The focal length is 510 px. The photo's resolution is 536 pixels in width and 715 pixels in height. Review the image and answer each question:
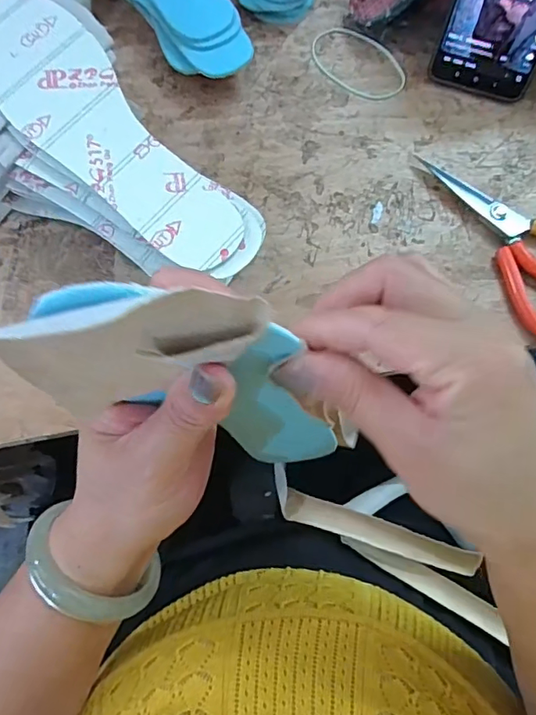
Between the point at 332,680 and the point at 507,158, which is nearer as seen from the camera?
the point at 332,680

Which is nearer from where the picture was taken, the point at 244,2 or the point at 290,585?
the point at 290,585

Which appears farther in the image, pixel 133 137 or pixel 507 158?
pixel 507 158

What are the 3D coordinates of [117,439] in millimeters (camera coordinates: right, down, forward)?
(-60, 33, 203)

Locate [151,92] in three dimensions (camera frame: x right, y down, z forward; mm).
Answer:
(-96, -218, 419)

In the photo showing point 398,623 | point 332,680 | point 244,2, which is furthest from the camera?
point 244,2

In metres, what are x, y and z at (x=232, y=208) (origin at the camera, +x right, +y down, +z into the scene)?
(-0.022, -0.091, 0.312)

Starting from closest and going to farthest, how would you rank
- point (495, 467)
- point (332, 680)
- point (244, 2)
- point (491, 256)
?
point (495, 467)
point (332, 680)
point (491, 256)
point (244, 2)

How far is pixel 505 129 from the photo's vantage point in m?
0.401

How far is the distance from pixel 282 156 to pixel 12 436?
28.4 cm

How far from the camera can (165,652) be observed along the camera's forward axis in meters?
0.289

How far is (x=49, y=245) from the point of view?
38.1 centimetres

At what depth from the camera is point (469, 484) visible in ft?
0.587

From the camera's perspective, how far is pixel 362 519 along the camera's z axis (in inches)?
15.99

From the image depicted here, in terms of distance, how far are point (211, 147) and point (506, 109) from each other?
23.8 cm

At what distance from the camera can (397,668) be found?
273 mm

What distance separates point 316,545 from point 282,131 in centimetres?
33.0

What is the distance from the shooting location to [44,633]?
0.815ft

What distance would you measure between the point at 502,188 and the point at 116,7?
37.0 centimetres

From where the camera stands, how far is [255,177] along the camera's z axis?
0.394 m

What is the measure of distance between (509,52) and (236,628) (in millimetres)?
443

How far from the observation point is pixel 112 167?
1.027 ft

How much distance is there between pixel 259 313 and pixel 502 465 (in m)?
0.097
